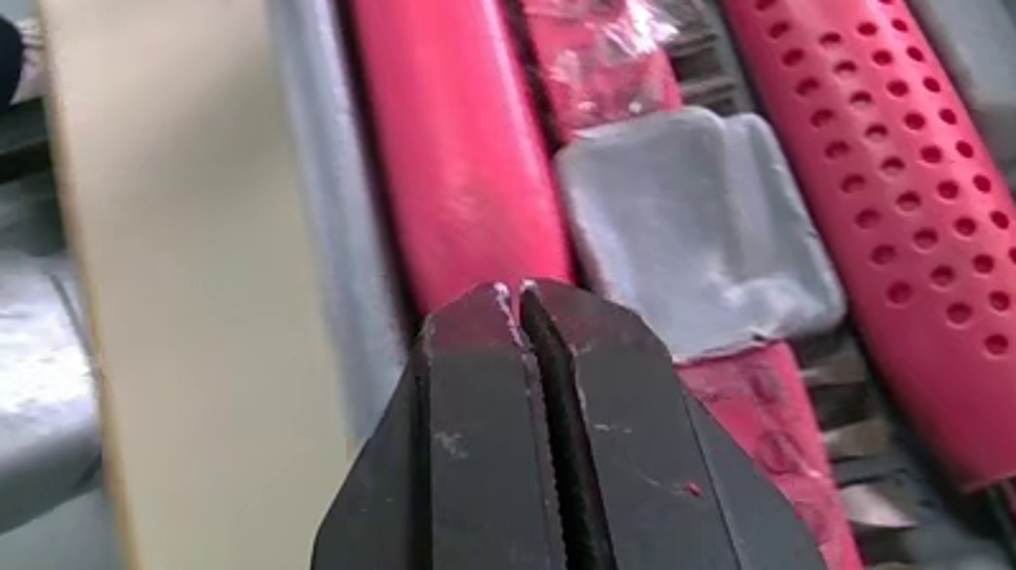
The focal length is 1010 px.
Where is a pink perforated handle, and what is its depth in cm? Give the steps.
Location: (956, 309)
Endpoints: (792, 161), (953, 91)
Size in the image = √((953 − 792)² + (161 − 91)²) = 176 px
Actual size ≈ 2.1 cm
Distance from the camera = focal length × actual size ÷ size in the image = 1010 × 2.1 ÷ 176 = 12.1 cm
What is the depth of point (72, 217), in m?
0.15
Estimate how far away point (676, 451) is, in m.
0.07
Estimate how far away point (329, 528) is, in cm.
6.4
